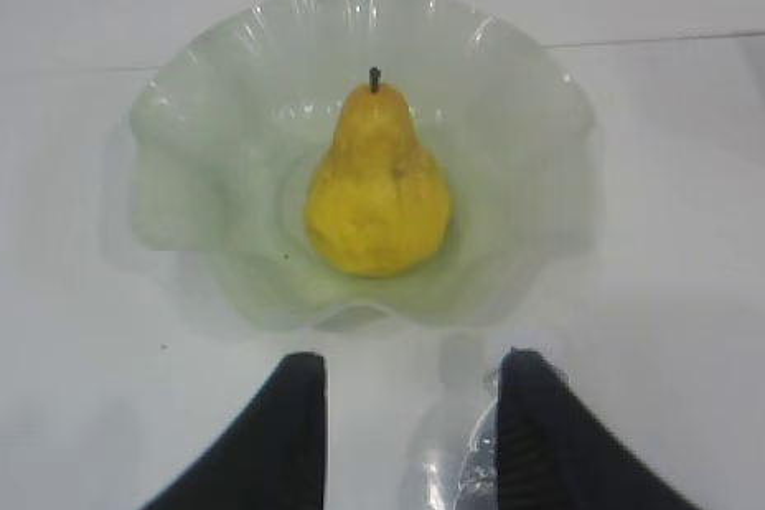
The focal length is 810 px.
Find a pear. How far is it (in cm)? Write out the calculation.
Location: (375, 184)
Edge pixels: (336, 128), (409, 269)
Apparent size = √((409 − 336)² + (269 − 128)²) = 159 px
Physical size ≈ 7.0 cm
Distance = focal length × physical size / apparent size = 810 × 7.0 / 159 = 35.7 cm
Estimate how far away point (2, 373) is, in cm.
35.7
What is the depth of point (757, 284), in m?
0.39
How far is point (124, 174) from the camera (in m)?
0.43
